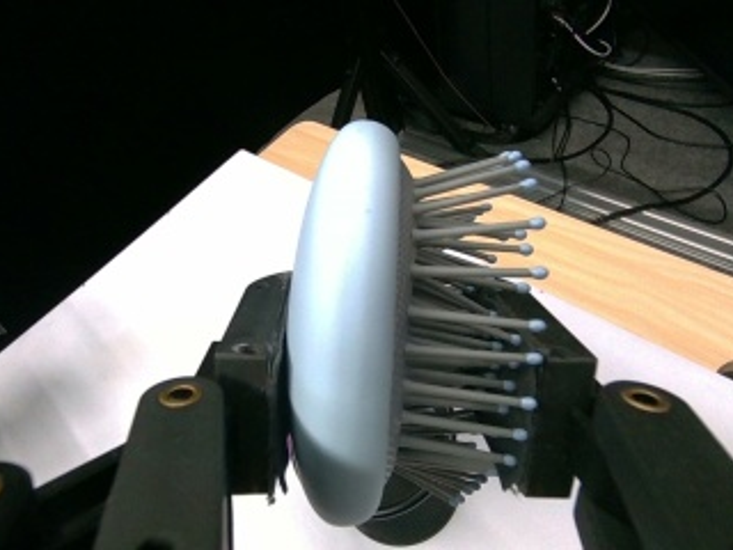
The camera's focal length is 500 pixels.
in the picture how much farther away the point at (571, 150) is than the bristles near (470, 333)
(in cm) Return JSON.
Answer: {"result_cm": 134.8}
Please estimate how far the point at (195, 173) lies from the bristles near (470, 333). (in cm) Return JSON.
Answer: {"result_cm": 126.6}
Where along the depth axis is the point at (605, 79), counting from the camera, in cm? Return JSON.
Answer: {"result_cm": 158.1}
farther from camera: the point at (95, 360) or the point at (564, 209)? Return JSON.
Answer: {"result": "point at (564, 209)"}
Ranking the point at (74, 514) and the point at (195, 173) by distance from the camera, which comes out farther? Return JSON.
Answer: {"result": "point at (195, 173)"}
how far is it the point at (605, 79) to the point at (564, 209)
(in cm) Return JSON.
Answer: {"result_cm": 55.0}
